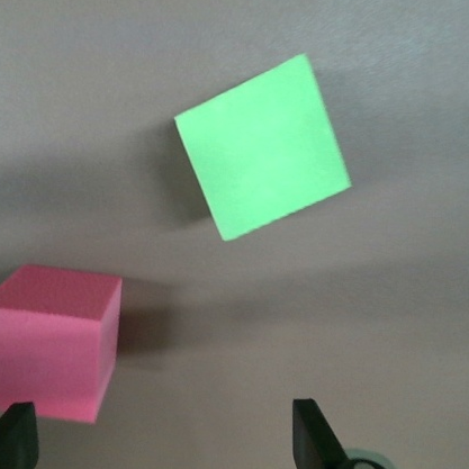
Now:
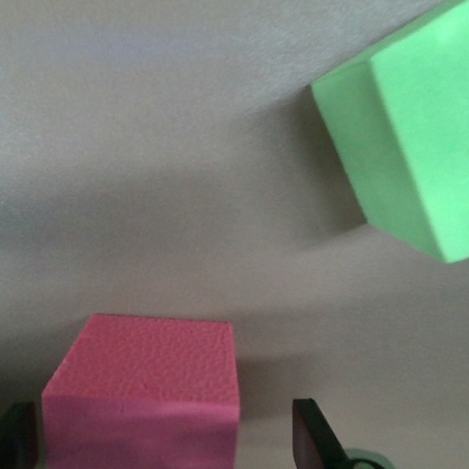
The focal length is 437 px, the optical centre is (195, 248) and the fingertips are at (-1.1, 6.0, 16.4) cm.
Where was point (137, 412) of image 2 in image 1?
[36, 321]
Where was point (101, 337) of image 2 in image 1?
[25, 278]
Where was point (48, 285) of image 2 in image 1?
out of view
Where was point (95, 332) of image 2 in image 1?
[22, 274]
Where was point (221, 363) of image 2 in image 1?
[100, 298]
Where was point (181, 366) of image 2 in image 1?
[73, 297]
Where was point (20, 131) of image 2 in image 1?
out of view
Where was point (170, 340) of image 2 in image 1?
[72, 282]
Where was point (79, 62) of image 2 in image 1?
[21, 87]
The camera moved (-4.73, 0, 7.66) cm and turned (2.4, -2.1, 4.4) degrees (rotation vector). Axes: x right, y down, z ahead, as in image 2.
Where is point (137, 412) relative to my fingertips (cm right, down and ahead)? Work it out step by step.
In image 1: (36, 321)
Lens distortion: small
With the camera's turn undone = (36, 321) rotated by (-2.4, 2.1, -4.4) degrees = (59, 350)
Shift in x = 59 − 137 = -78 px
Pixels from centre = 59 − 195 = -136 px
Depth = (focal length × move right − pixels from centre × move ahead) / shift = (437 × (-4.73) − (-136) × 7.66) / (-78) = (-2067.01 − (-1041.76)) / (-78) = -1025.25 / (-78) = 13.1 cm
Right of the camera = (x − centre x) × depth / focal length = (137 − 195) × 13.1 / 437 = -1.7 cm
Down from the camera = (y − centre y) × depth / focal length = (412 − 248) × 13.1 / 437 = 4.9 cm
From the fingertips = (right, down, depth) − fingertips = (-1.7, 4.9, 13.1) − (-1.1, 6.0, 16.4) = (-0.6, -1.1, -3.3) cm
Between the fingers? maybe
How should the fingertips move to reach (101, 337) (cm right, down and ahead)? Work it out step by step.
In image 1: (25, 278)
Lens distortion: small
With the camera's turn undone = (25, 278) rotated by (-2.4, 2.1, -4.4) degrees = (46, 308)
Shift in x = 46 − 101 = -55 px
Pixels from centre = 46 − 195 = -149 px
Depth = (focal length × move right − pixels from centre × move ahead) / shift = (437 × (-4.73) − (-149) × 7.66) / (-55) = (-2067.01 − (-1141.34)) / (-55) = -925.67 / (-55) = 16.8 cm
Right of the camera = (x − centre x) × depth / focal length = (101 − 195) × 16.8 / 437 = -3.6 cm
Down from the camera = (y − centre y) × depth / focal length = (337 − 248) × 16.8 / 437 = 3.4 cm
From the fingertips = (right, down, depth) − fingertips = (-3.6, 3.4, 16.8) − (-1.1, 6.0, 16.4) = (-2.5, -2.6, 0.4) cm
Between the fingers? no
